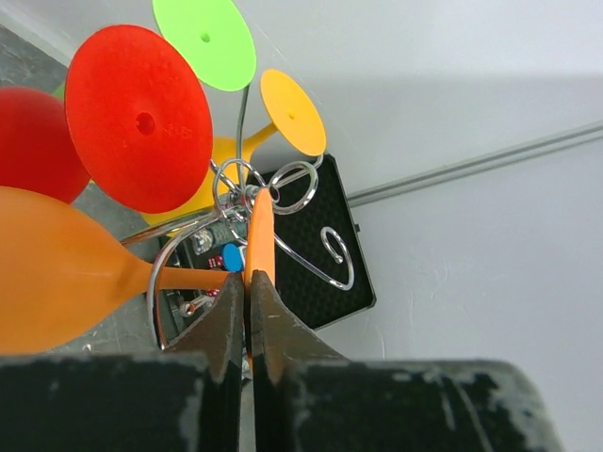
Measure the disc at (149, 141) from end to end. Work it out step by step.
Physical size: about 7.2 cm
Opposite edges: (96, 33), (181, 204)
Size in pixels = sqrt((181 - 96)^2 + (204 - 33)^2) = 191 px
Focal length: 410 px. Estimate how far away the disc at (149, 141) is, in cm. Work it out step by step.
Distance = focal length * physical size / size in pixels = 410 * 7.2 / 191 = 15.5 cm
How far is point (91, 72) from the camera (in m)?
0.145
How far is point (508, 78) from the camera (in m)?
0.670
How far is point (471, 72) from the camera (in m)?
0.655
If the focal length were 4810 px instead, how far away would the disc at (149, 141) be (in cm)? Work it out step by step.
Distance = focal length * physical size / size in pixels = 4810 * 7.2 / 191 = 181.3 cm
